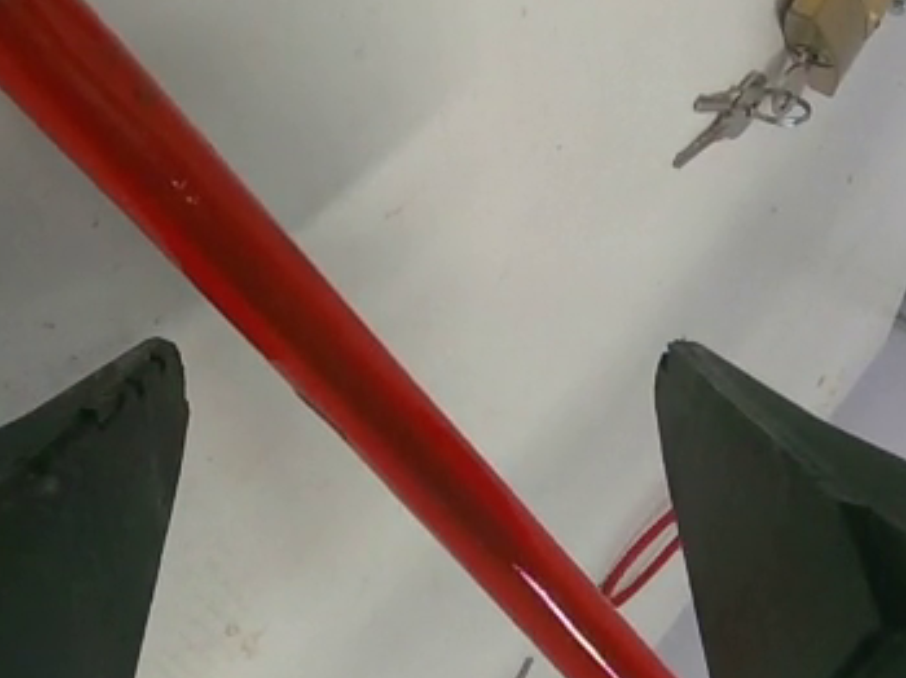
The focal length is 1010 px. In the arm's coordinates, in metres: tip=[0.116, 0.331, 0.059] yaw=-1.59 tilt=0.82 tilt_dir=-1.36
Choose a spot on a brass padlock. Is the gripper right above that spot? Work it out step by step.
Brass padlock: at (839, 3)
Going straight down, the gripper lands at: (238, 228)
Offset right in the picture ≈ 0.210 m
Offset up in the picture ≈ -0.032 m, ignoring height (the point only appears above the landing spot because of the viewpoint)
Picture right, in the arm's axes = (cos(yaw), sin(yaw)) = (cos(-1.59), sin(-1.59)) = (-0.019, -1.000)
Picture up, in the arm's axes = (-sin(yaw), cos(yaw)) = (1.000, -0.019)
Move = offset right · picture right + offset up · picture up = 0.210 · (-0.019, -1.000) + (-0.032) · (1.000, -0.019) = (-0.036, -0.209) m
Goal = tip + move = (0.116, 0.331) + (-0.036, -0.209) = (0.080, 0.122) m
Length of the move = √((-0.036)² + (-0.209)²) = 0.212 m
Lined up (within 0.02 m)? 0.212 ≥ 0.02, so no
